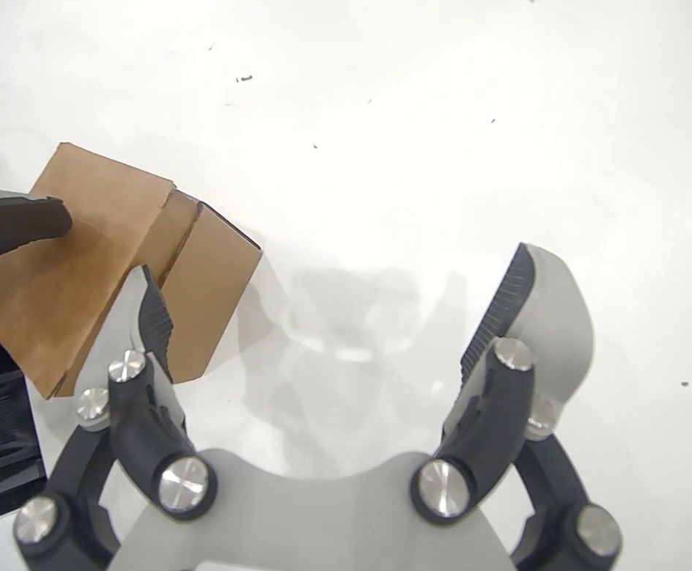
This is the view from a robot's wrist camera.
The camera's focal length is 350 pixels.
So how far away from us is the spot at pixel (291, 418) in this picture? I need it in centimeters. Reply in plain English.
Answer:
From the viewpoint of this photo, the spot at pixel (291, 418) is 19.3cm away.
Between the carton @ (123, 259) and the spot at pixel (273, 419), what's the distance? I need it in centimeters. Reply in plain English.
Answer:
As the crow flies, the carton @ (123, 259) to the spot at pixel (273, 419) is 12.1cm.
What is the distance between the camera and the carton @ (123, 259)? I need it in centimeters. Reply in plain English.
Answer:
The camera sees the carton @ (123, 259) at a depth of 11.1cm.
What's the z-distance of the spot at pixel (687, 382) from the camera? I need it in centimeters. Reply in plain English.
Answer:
The spot at pixel (687, 382) has a depth from the camera of 18.9cm.
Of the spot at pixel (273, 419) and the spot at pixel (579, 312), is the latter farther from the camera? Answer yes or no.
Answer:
no
